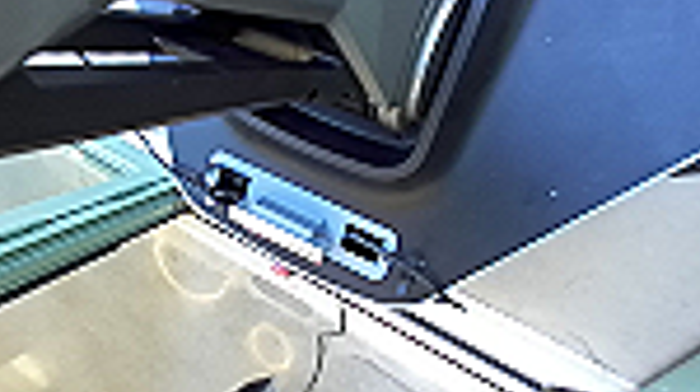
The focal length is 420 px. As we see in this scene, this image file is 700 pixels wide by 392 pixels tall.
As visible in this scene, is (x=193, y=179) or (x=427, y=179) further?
(x=193, y=179)

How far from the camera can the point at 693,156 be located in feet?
0.975

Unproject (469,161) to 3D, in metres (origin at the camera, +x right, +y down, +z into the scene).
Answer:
(0.103, -0.030, 0.365)

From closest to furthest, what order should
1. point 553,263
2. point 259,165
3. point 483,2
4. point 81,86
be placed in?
point 81,86
point 483,2
point 259,165
point 553,263

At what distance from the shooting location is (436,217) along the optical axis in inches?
15.45

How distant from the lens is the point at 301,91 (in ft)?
0.857

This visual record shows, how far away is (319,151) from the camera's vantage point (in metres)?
0.406

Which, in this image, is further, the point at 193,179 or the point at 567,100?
the point at 193,179

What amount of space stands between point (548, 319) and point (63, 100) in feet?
2.308

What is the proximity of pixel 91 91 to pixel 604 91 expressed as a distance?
0.327 m

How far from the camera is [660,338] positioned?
577 millimetres

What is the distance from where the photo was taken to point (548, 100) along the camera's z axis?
1.083 feet

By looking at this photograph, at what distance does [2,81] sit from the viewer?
130mm

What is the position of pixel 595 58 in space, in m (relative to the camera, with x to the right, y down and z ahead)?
(0.179, -0.101, 0.310)

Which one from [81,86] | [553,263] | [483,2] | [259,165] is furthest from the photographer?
[553,263]

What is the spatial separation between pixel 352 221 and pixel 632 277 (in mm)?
427

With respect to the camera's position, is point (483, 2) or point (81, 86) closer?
point (81, 86)

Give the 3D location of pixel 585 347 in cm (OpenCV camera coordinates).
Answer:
(36.3, 23.5, 64.8)

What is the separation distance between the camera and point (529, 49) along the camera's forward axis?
325 mm

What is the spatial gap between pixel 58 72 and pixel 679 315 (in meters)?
0.711

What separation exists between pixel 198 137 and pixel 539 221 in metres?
0.379

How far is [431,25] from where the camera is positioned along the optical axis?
0.296 metres

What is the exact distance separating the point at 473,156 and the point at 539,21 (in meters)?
0.113
